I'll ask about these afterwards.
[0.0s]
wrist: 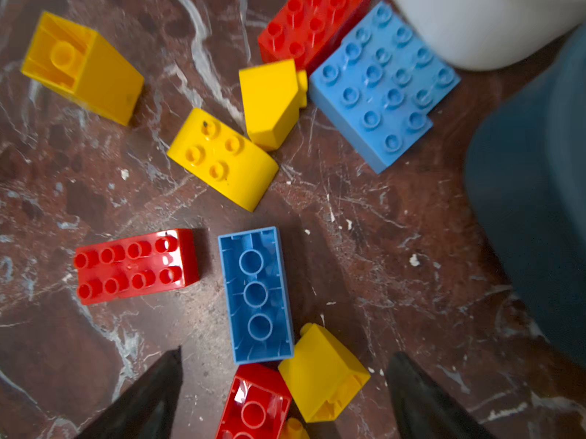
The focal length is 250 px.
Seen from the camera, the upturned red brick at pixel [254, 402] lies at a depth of thirteen centimetres.
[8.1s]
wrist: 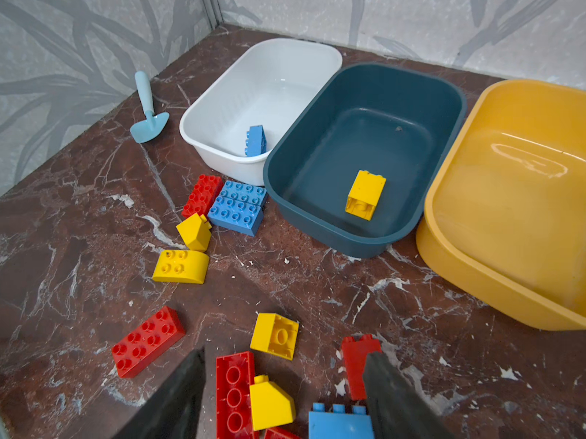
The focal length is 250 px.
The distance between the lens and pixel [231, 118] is forty-one centimetres.
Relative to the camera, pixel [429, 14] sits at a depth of forty-three centimetres.
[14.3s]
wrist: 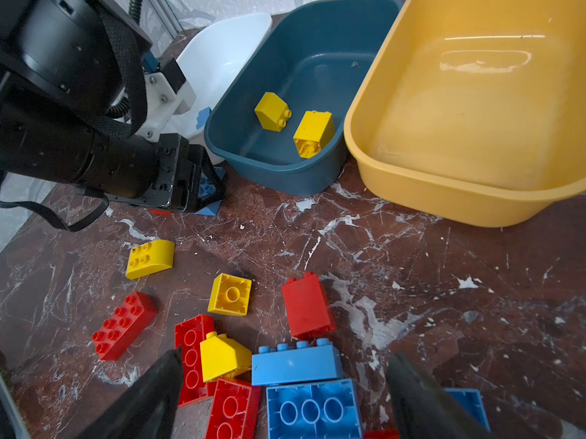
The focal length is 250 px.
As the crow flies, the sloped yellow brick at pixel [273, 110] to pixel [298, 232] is sixteen centimetres.
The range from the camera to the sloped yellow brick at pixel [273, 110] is thirty-two centimetres.
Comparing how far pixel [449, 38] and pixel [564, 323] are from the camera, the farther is pixel [449, 38].
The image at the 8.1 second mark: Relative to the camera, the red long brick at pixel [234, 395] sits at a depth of twenty-one centimetres.
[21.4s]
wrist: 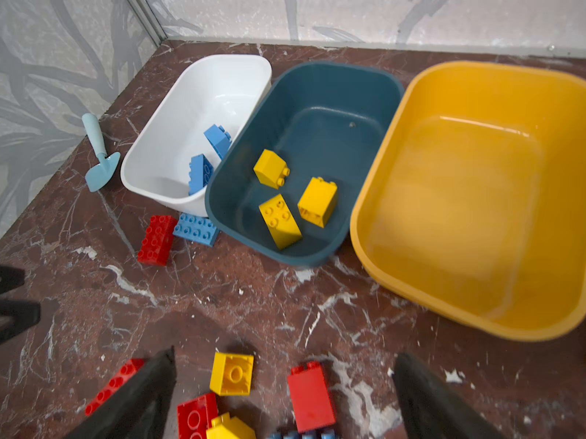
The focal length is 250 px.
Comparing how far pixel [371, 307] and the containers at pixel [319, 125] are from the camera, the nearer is pixel [371, 307].
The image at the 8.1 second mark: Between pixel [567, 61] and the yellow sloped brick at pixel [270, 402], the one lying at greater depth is pixel [567, 61].
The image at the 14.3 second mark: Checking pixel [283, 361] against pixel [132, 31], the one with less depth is pixel [132, 31].
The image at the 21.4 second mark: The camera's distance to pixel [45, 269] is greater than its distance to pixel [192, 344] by nine centimetres.
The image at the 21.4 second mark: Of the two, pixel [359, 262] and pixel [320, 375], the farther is pixel [359, 262].
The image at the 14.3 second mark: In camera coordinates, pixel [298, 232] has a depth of twenty-six centimetres.
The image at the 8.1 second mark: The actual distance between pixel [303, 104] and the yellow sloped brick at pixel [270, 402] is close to thirty-nine centimetres.
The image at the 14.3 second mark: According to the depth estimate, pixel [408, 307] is twenty centimetres from the camera.
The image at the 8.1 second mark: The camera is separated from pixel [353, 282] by twenty-seven centimetres.
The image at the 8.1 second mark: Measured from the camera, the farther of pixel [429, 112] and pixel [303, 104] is pixel [303, 104].
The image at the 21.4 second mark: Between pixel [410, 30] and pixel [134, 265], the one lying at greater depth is pixel [410, 30].
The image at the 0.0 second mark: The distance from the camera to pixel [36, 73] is twelve centimetres.
